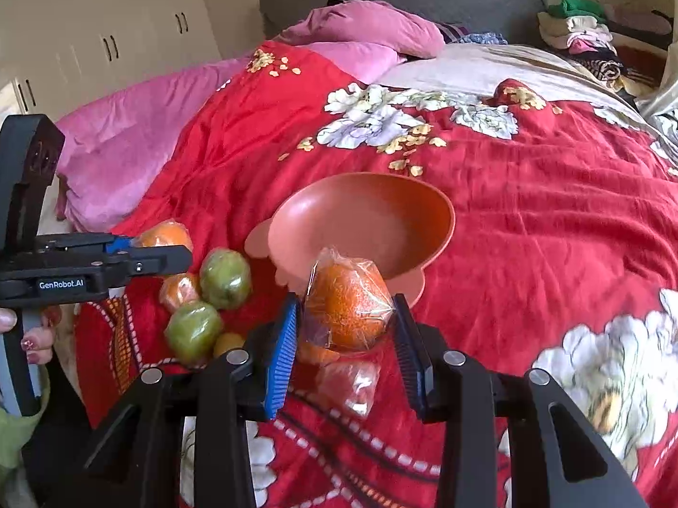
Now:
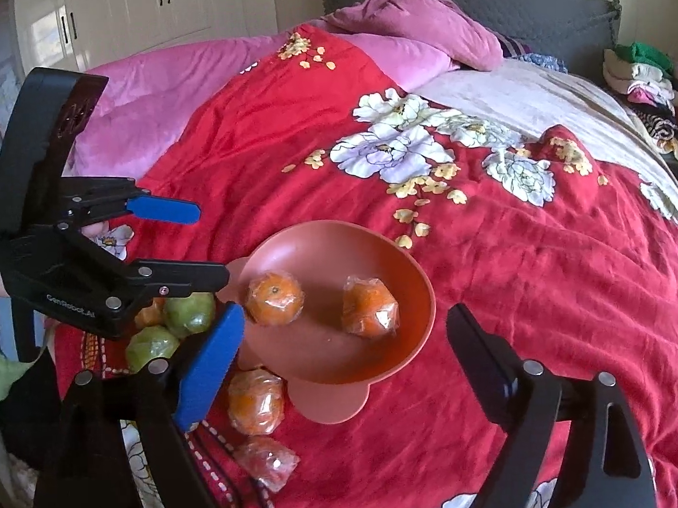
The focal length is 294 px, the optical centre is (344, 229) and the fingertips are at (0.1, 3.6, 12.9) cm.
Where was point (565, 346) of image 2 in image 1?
[568, 217]
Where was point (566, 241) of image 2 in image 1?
[539, 152]
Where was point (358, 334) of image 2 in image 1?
[395, 241]
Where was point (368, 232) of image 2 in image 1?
[376, 174]
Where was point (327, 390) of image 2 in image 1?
[387, 284]
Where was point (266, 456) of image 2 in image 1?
[347, 371]
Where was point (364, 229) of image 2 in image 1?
[372, 173]
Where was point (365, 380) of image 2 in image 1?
[416, 266]
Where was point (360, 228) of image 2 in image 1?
[369, 173]
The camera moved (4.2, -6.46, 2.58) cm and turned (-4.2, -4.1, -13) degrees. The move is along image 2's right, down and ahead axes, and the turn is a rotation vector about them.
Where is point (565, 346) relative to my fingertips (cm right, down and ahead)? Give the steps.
Same point in image 1: (568, 217)
Lens distortion: too large to triangulate
Depth ≈ 15.6 cm
Right of the camera ≈ 16.1 cm
Down from the camera ≈ 8.5 cm
From the fingertips = (right, down, depth) - fingertips = (16.1, 8.5, 15.6) - (0.1, 3.6, 12.9) = (16.0, 4.9, 2.7) cm
Between the fingers? no
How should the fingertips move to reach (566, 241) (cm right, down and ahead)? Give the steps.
Same point in image 1: (539, 152)
Lens distortion: too large to triangulate
Depth ≈ 22.3 cm
Right of the camera ≈ 21.3 cm
Down from the camera ≈ 1.1 cm
From the fingertips = (right, down, depth) - fingertips = (21.3, 1.1, 22.3) - (0.1, 3.6, 12.9) = (21.2, -2.5, 9.4) cm
Between the fingers? no
